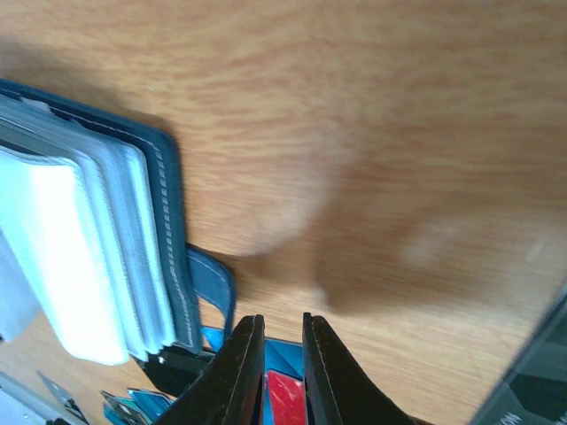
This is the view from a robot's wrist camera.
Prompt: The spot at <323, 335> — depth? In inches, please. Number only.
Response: 3.1

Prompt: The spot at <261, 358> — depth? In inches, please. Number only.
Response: 3.5

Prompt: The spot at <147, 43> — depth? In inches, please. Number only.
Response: 3.1

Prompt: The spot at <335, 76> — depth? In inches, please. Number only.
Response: 2.5

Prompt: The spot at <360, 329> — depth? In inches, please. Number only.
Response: 3.8

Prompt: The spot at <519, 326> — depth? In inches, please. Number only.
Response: 2.9

